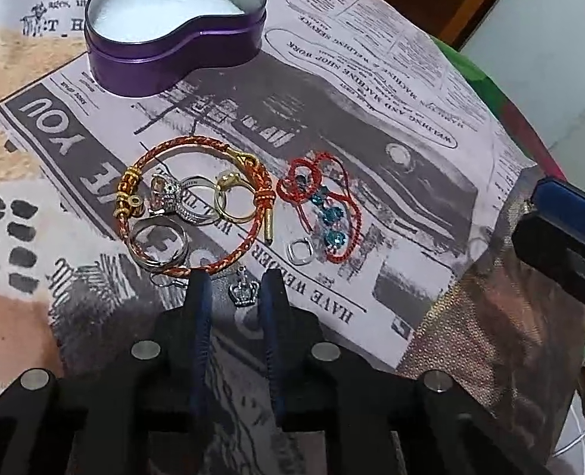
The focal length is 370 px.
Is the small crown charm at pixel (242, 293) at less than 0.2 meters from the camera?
yes
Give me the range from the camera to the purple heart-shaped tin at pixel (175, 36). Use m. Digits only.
0.141
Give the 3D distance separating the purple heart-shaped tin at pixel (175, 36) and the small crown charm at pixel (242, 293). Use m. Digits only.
0.116
